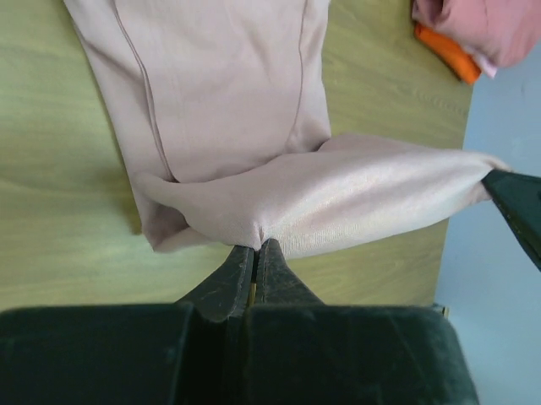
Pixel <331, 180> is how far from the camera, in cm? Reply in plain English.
Pixel <331, 180> appears at a camera distance of 18.1 cm.
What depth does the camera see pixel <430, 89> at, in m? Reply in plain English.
Along the camera's viewing axis, pixel <430, 89> is 0.548 m out.
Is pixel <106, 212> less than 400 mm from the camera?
Yes.
